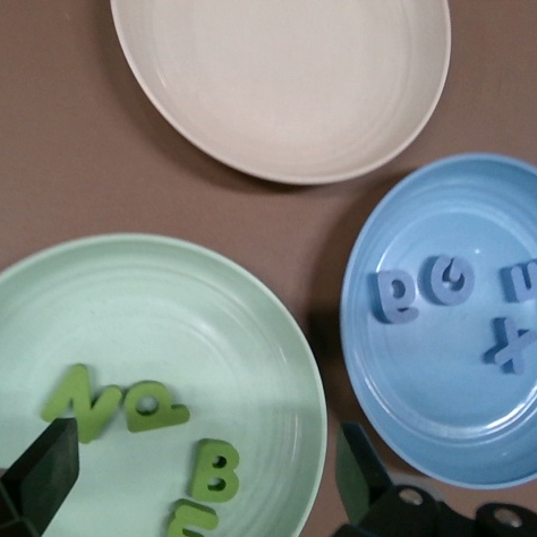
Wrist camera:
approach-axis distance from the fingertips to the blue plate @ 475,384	11.4 cm
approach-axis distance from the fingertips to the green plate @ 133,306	7.0 cm
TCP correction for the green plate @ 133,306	4.4 cm to the left / 4.1 cm up
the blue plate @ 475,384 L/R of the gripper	right
